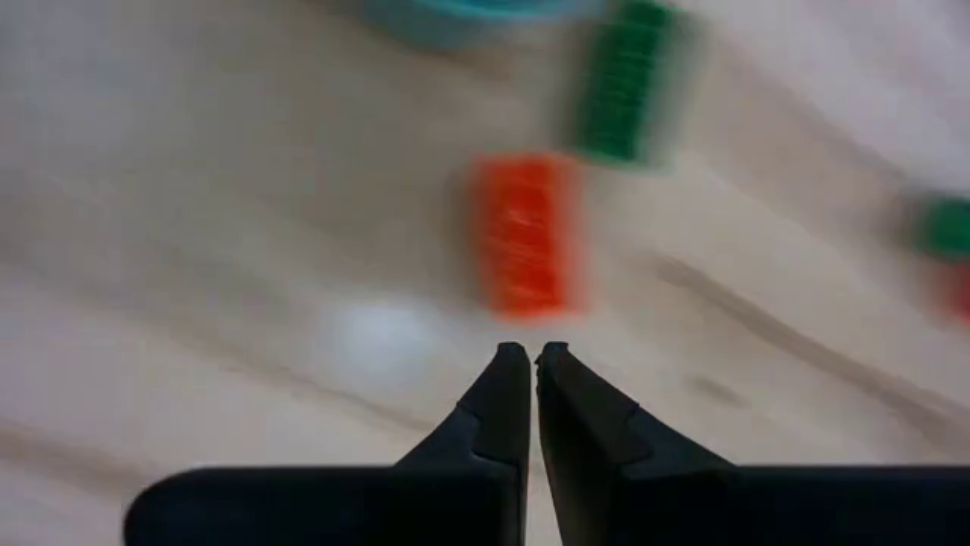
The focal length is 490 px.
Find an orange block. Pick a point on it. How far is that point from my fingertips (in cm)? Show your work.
Where the fingertips would meet: pixel (534, 363), depth: about 11.0 cm
Orange block: pixel (523, 182), depth: about 19.0 cm
Ahead = object depth - fingertip depth = 19.0 - 11.0 = 8.0 cm
Right of the fingertips: about 0.3 cm
Down from the fingertips: about -5.6 cm
Total distance = sqrt(ahead^2 + right^2 + down^2) = sqrt(8.0^2 + 0.3^2 + (-5.6)^2) = 9.8 cm
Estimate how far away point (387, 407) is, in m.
0.213
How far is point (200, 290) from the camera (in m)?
0.187
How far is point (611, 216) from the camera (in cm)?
22.5
